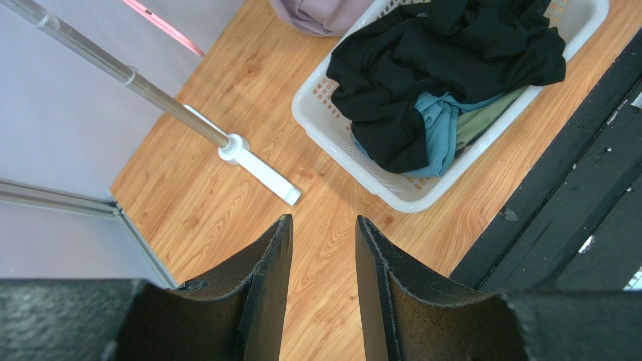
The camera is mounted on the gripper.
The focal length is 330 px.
the black garment at <471, 48> lateral side: Right.
end effector lateral offset to the blue garment at <440, 109>: Right by 14 centimetres.
